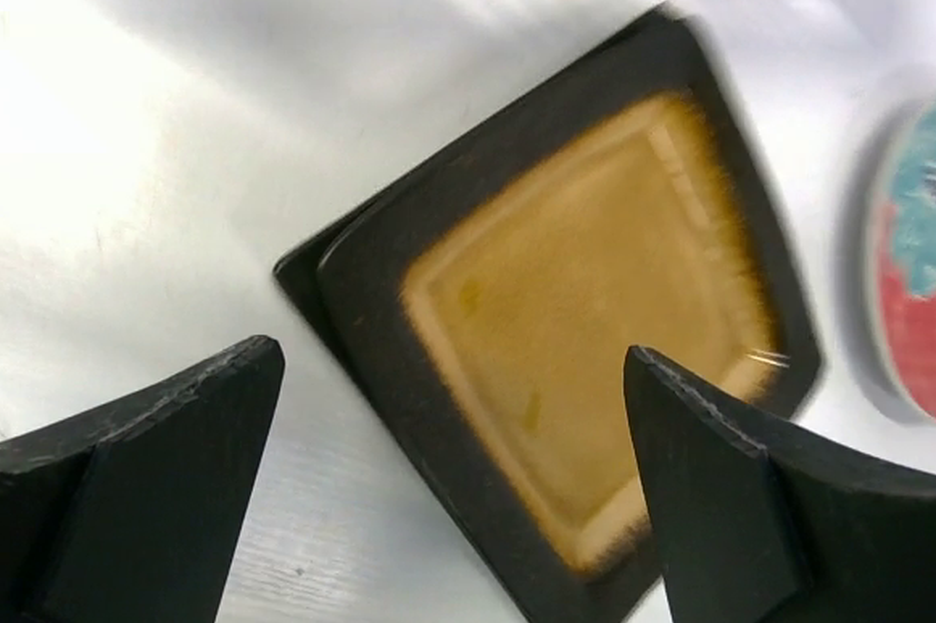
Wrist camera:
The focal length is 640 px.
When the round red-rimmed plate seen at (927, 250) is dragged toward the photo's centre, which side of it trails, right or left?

right

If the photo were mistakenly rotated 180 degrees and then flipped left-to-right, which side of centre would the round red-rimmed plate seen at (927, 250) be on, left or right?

right

